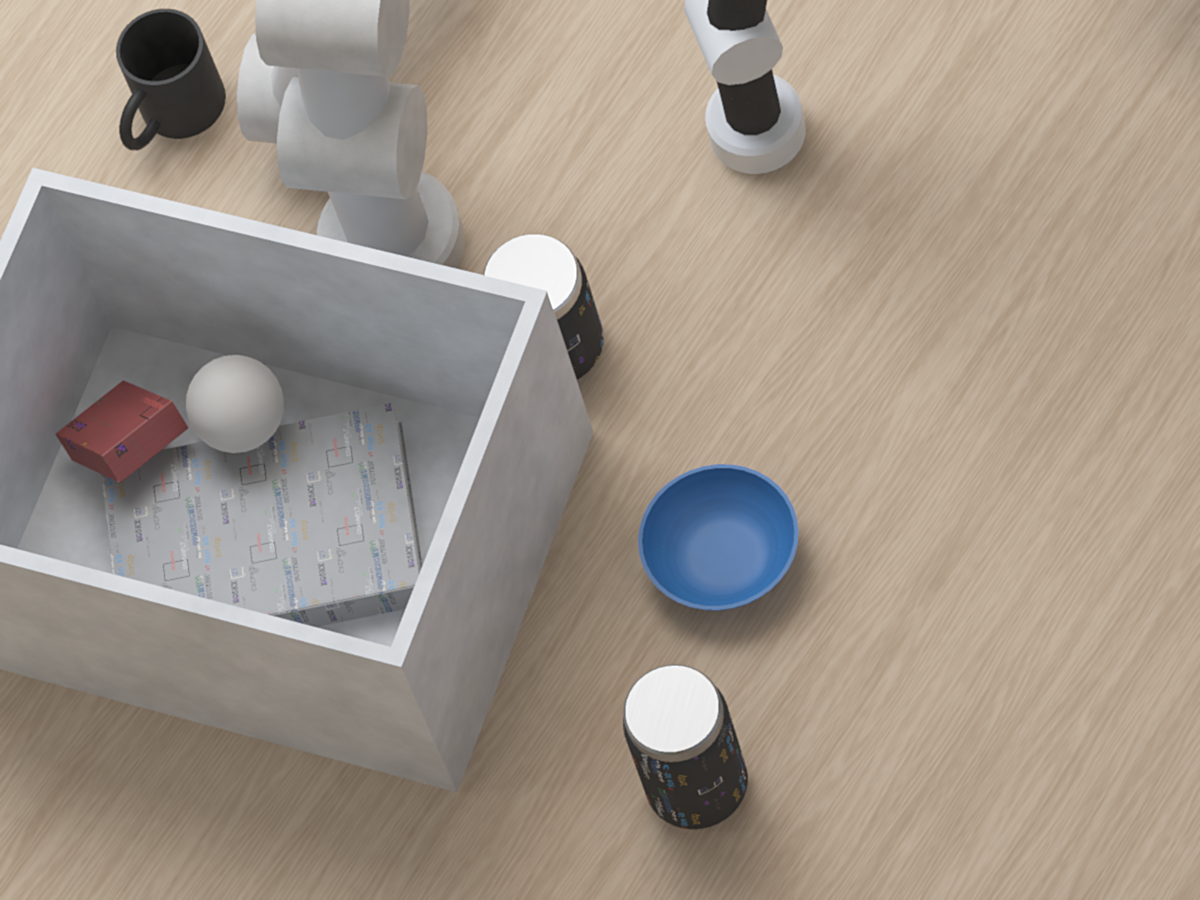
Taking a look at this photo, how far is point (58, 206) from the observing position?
360.0cm

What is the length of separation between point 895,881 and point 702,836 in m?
0.143

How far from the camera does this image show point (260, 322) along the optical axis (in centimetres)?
366.5

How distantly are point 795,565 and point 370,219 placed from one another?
0.408 metres

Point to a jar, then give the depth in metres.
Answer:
[684,747], 3.396 metres

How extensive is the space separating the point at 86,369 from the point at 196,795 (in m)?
0.361

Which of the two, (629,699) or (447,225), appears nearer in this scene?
(629,699)

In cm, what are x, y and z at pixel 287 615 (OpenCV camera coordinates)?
(-22.7, 12.0, 360.3)

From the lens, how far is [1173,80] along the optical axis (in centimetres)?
373.1

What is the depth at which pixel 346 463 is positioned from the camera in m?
3.647

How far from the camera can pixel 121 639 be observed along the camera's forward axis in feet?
11.491

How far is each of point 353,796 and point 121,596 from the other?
10.08 inches

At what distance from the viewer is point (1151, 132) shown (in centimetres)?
371.3

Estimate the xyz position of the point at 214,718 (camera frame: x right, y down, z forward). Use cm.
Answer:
(-27.9, 19.5, 358.8)

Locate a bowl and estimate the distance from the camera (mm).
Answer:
(718, 537), 3610 mm

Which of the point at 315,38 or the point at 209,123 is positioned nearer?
the point at 315,38

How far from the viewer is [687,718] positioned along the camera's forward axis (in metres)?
3.405

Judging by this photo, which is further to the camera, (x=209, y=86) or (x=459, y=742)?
(x=209, y=86)

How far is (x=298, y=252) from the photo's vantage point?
3530mm
